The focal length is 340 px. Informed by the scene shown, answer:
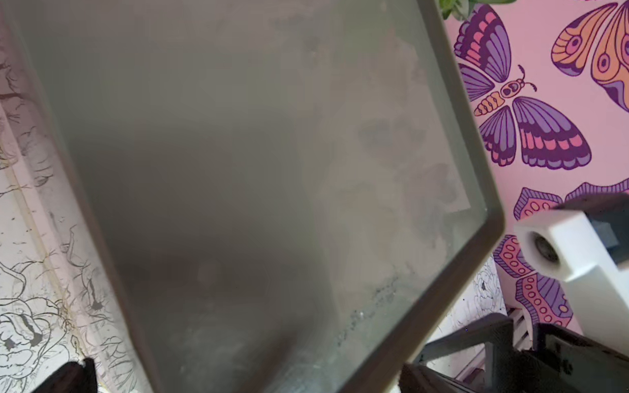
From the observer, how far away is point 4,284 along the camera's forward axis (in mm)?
200

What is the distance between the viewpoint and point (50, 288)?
0.218 m

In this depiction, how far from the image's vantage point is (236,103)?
0.100 meters

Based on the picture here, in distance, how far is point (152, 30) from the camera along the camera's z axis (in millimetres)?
84

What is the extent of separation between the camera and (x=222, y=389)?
0.087 meters

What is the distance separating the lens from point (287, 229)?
0.109 m

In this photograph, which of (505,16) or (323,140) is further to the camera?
(505,16)

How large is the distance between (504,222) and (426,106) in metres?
0.075

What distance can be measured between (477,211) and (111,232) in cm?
18.2

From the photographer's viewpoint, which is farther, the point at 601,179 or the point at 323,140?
the point at 601,179

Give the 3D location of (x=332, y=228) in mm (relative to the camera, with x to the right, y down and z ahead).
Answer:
(5, 10, 122)

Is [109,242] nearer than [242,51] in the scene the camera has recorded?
Yes

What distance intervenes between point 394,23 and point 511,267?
70.0 cm

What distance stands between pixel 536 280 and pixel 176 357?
78.5 cm

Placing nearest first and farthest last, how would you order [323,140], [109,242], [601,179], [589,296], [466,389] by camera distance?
[109,242]
[323,140]
[589,296]
[466,389]
[601,179]

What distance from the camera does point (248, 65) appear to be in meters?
0.105

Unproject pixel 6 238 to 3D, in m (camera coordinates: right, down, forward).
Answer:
(-0.215, 0.028, 0.203)

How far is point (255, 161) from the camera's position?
102 mm

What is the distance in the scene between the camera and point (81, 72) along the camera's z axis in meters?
0.071

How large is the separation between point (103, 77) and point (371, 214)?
0.330 ft

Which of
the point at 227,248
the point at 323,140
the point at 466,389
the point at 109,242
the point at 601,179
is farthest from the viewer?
the point at 601,179

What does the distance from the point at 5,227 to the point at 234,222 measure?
221 millimetres

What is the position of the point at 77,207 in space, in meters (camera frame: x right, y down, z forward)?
(-0.053, 0.002, 0.068)
